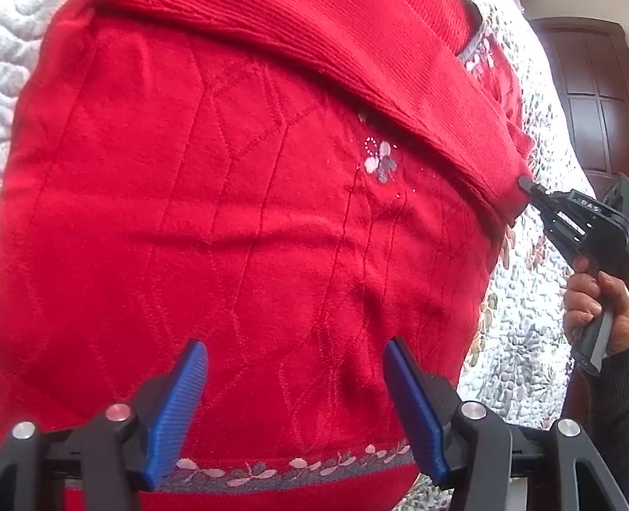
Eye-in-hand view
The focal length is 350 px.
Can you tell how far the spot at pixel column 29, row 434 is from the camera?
The z-distance from the camera to the spot at pixel column 29, row 434 is 5.4 cm.
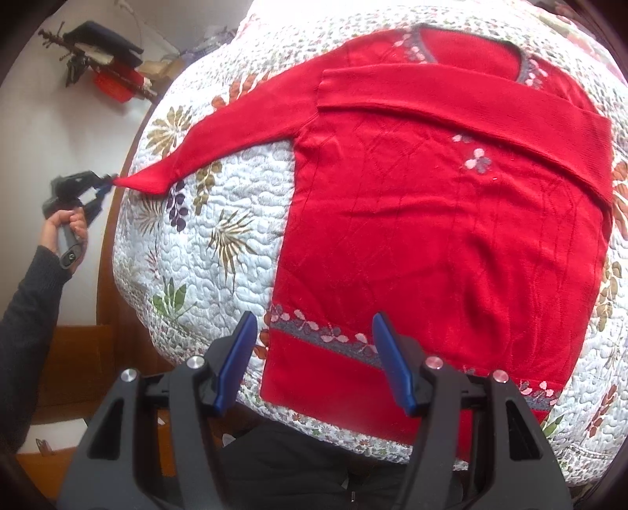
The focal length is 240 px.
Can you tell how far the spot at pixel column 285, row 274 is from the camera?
The z-distance from the camera to the spot at pixel column 285, row 274 is 28.5 cm.
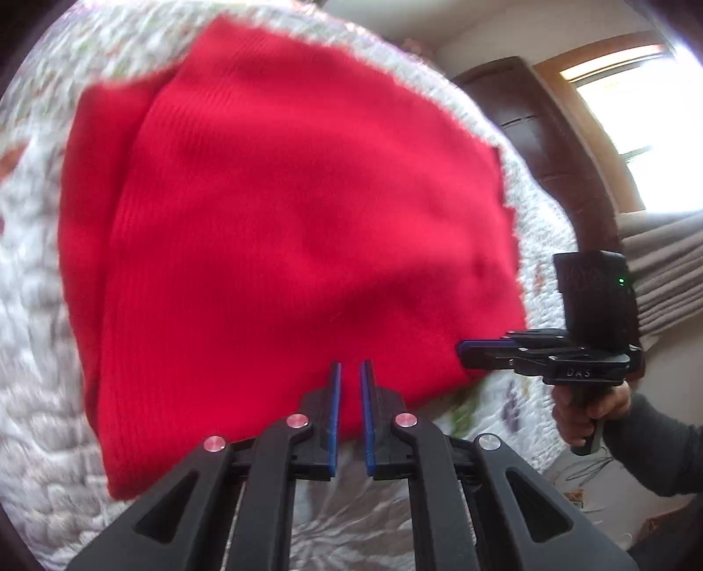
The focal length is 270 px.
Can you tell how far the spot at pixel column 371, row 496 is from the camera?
The z-distance from the camera to the spot at pixel column 371, row 496 is 14.5 cm.
